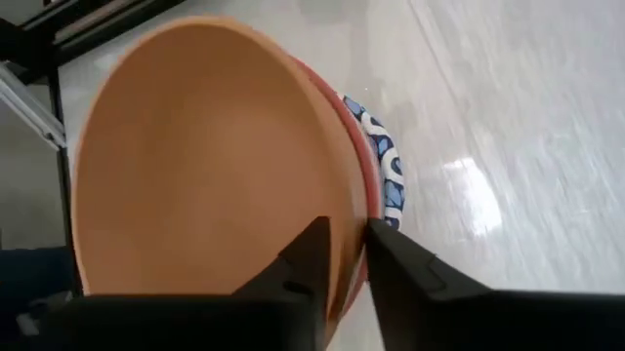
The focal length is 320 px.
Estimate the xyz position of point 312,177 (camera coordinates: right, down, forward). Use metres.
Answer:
(-0.001, 0.000, 0.143)

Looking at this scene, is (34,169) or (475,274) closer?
(475,274)

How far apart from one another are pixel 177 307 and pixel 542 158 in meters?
0.288

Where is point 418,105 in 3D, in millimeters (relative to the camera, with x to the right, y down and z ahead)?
(92, -63, 281)

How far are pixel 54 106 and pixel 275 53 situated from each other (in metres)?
0.402

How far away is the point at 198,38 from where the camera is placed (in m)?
0.126

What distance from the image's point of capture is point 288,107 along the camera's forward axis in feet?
0.459

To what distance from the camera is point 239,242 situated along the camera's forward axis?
16.2 cm

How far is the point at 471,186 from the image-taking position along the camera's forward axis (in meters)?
0.259

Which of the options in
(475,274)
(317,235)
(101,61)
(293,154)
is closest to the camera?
(317,235)

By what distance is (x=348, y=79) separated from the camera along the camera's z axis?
304mm

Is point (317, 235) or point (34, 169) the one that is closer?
point (317, 235)

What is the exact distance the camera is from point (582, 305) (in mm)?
35

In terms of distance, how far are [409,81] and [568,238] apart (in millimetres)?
176

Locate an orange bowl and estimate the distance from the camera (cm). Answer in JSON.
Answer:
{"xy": [195, 155], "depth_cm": 16.7}

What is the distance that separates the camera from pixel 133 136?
0.509 ft

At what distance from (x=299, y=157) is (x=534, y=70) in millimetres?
232

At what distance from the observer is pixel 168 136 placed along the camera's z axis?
6.39 inches
